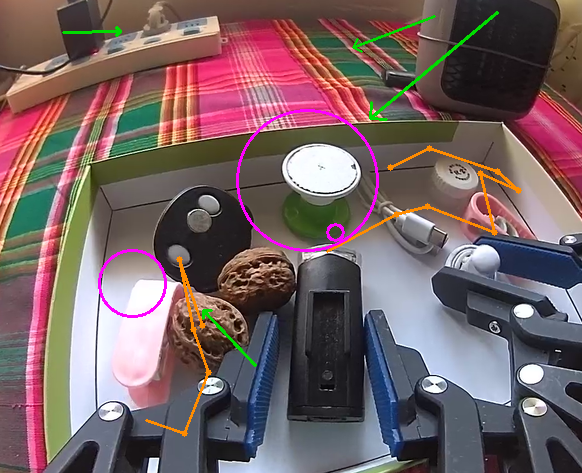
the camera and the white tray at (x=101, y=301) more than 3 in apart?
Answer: yes
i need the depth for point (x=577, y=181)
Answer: 8.0 in
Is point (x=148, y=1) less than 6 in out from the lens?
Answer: no
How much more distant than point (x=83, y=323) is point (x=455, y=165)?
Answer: 2.0 in
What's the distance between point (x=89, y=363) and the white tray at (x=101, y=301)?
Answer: 1.3 in
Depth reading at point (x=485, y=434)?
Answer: 2.3 in
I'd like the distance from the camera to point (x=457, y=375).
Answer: 4.7 in
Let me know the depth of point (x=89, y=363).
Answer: 4.5 in
